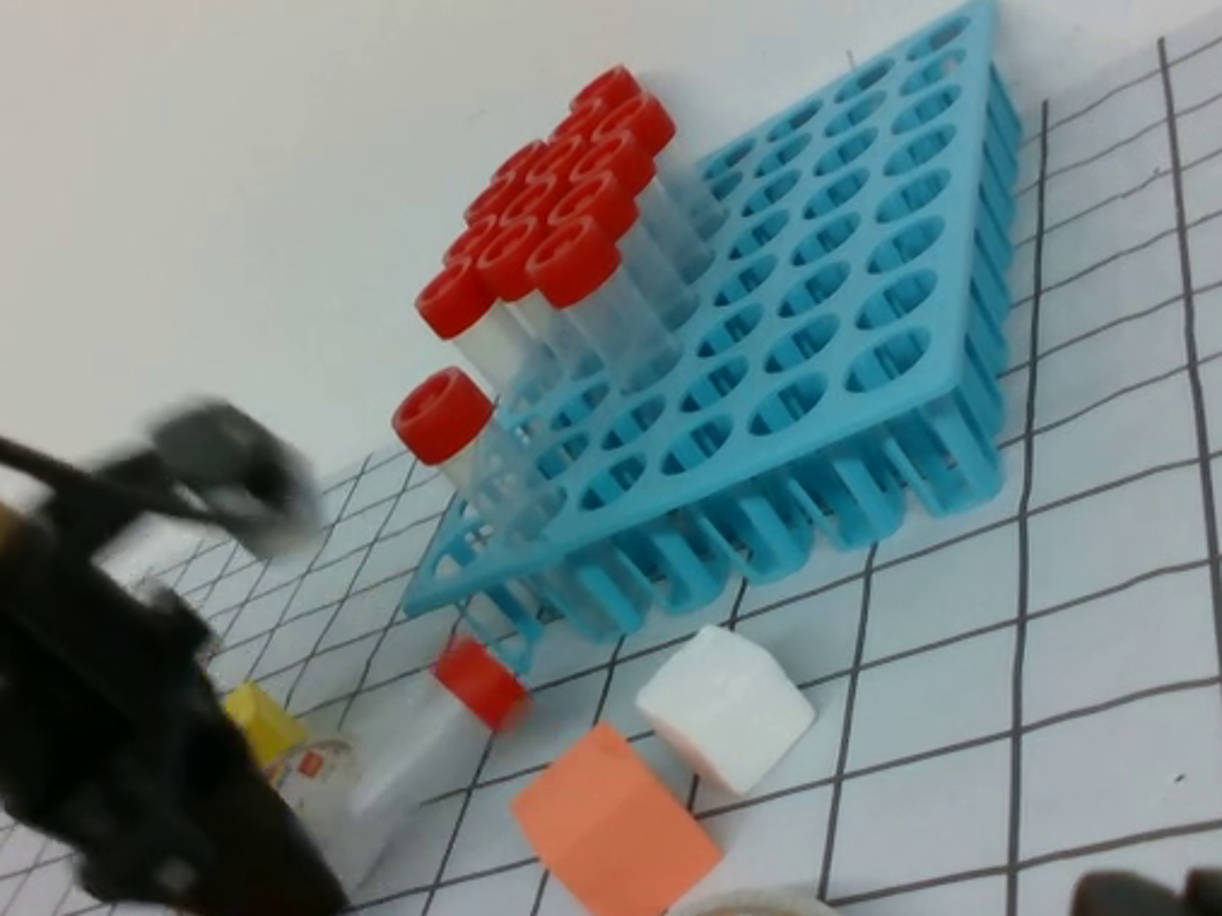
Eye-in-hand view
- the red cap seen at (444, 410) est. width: 2.8 centimetres
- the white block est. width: 4.1 centimetres
